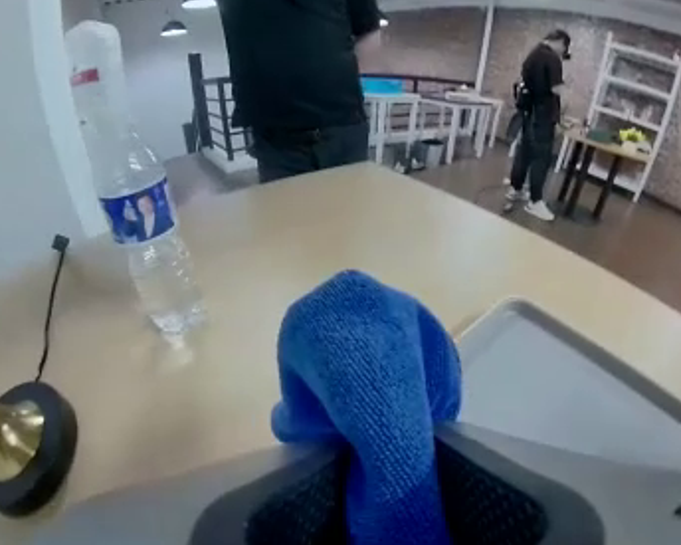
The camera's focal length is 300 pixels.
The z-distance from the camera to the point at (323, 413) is 94 millimeters.
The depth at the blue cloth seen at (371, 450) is 74 millimeters.
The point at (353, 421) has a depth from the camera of 79 millimeters.
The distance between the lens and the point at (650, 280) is 1591 millimeters.
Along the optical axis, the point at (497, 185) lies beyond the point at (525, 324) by 2617 millimeters.
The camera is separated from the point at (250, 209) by 553 millimeters.
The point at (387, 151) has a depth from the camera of 3473 millimeters.
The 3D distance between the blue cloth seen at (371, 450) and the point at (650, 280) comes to 2822 millimeters.
